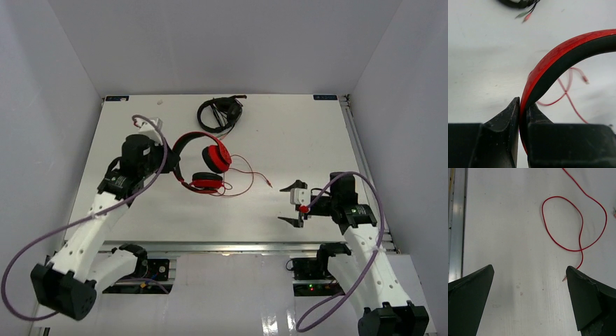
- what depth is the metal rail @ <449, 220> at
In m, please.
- 0.269 m
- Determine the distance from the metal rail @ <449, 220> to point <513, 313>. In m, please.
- 0.217 m
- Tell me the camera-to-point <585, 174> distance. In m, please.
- 0.446 m
